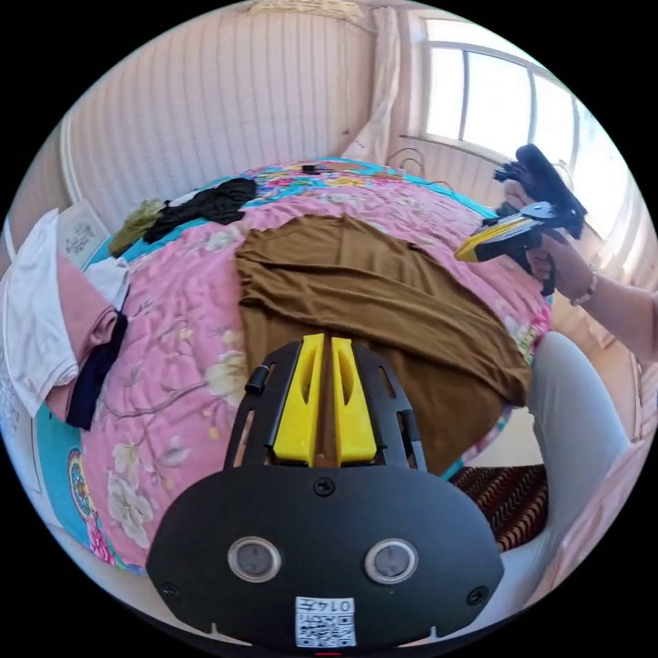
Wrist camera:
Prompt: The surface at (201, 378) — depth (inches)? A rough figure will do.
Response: 9 in

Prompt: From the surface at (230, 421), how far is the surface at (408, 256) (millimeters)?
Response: 463 mm

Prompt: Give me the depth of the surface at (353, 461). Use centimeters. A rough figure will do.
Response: 6 cm

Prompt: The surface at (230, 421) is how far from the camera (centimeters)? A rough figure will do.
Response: 21 cm

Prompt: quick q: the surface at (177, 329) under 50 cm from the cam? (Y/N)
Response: Y

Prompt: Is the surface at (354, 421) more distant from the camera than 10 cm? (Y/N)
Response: N

